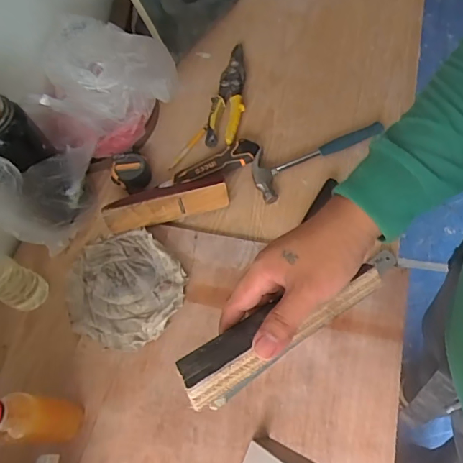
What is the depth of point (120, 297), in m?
0.643
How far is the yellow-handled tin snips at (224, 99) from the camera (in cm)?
83.1
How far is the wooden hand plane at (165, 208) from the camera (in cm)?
70.1
